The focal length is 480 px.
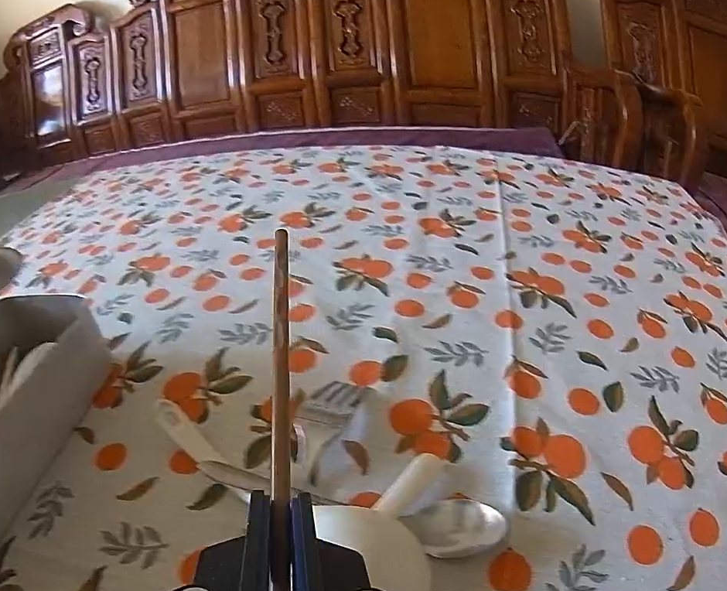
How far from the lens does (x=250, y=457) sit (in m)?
0.229

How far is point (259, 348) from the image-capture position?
0.304 metres

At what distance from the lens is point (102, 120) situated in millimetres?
1451

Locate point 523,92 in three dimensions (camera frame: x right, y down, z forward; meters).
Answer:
(0.438, -0.553, 1.149)

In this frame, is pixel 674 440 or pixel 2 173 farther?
pixel 2 173

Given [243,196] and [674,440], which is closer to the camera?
[674,440]

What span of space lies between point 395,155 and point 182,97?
1042 millimetres

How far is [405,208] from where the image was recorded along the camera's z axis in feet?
1.577

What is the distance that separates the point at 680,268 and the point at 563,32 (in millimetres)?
991

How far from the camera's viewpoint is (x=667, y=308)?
1.085ft

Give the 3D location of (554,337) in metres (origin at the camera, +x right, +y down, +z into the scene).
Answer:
(0.129, 0.023, 0.302)

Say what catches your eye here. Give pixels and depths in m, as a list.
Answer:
- wooden chopstick [280,363]: 0.151 m

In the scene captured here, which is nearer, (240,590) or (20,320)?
(240,590)

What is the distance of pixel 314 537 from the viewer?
93 mm

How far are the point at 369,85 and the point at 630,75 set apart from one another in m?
0.755

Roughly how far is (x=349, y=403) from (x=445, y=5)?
124.3 cm

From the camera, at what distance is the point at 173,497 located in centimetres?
20.8

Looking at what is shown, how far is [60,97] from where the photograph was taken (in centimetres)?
145.3
